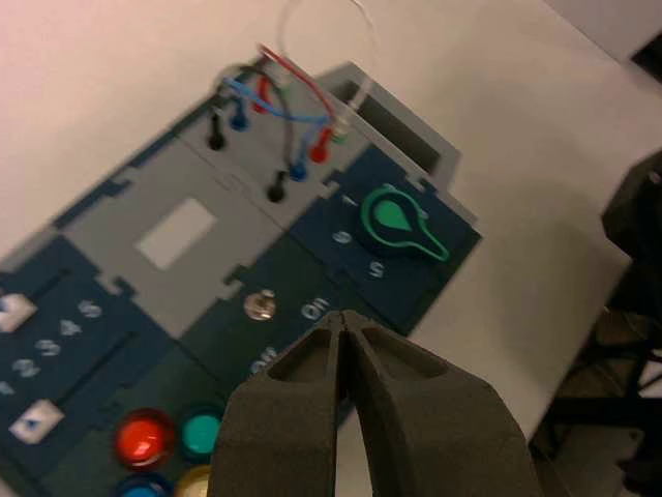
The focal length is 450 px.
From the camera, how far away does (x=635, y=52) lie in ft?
1.82

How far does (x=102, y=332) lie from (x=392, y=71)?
1.249ft

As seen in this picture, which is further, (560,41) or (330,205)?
(560,41)

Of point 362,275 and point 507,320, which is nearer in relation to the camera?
point 362,275

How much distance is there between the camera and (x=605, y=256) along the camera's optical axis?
0.46m

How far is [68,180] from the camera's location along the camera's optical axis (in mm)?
368

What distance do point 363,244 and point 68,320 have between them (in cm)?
19.0

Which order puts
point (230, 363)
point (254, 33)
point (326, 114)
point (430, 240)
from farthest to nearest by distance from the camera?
point (254, 33) > point (326, 114) > point (430, 240) > point (230, 363)

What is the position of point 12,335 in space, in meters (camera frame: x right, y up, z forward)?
(-0.182, -0.050, 0.247)

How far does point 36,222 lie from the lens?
0.35m

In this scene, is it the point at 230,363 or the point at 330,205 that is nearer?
the point at 230,363

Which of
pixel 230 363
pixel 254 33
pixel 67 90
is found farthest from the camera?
pixel 254 33

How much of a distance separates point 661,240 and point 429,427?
0.35 m

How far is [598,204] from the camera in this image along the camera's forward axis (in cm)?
48.3

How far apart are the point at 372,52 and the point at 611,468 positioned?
52.6 centimetres

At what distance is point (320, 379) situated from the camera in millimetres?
91

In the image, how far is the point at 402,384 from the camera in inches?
3.48

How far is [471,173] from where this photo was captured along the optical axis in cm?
45.9

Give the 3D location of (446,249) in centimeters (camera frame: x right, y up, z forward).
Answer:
(8.2, 0.0, 32.4)

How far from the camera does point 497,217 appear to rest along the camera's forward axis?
1.475 ft

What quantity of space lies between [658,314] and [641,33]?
14.28 inches

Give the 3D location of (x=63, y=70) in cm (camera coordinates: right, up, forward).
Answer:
(-24.5, 16.3, 39.8)

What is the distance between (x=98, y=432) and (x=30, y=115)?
291mm
